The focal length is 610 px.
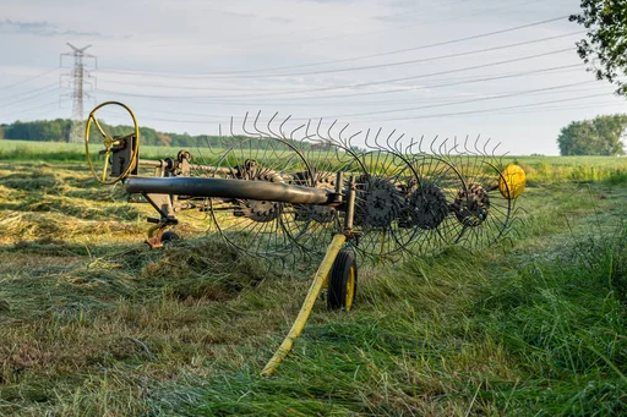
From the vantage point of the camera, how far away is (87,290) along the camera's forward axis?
524 centimetres

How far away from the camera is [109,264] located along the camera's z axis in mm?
6043

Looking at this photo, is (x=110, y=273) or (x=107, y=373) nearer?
(x=107, y=373)

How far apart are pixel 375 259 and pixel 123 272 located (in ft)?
8.52

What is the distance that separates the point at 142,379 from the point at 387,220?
11.0ft

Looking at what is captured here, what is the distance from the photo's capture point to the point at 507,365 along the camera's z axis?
3.03 metres

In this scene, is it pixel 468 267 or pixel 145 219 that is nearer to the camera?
pixel 468 267

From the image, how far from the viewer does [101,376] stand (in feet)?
10.9

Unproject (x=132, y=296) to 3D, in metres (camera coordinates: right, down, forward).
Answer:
(-1.53, 0.75, 5.17)

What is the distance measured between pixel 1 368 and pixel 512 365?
280cm

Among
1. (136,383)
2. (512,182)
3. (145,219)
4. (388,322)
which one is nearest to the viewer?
(136,383)

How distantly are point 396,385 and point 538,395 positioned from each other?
1.97 ft

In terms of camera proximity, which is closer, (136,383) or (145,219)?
(136,383)

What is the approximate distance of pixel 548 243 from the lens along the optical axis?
7542 mm

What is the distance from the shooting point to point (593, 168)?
2759 centimetres

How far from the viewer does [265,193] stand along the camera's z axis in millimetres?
3319

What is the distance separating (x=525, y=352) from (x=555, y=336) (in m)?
0.18

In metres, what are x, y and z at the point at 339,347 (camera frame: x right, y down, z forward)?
(0.15, 0.79, 3.46)

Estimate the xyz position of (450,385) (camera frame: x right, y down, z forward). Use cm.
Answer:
(62, 80, 274)

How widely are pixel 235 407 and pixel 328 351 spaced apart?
824 millimetres

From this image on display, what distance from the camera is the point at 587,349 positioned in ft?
9.98

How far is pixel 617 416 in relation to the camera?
7.23 feet

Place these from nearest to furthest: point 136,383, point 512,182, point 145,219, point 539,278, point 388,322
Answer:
point 136,383 → point 388,322 → point 539,278 → point 512,182 → point 145,219
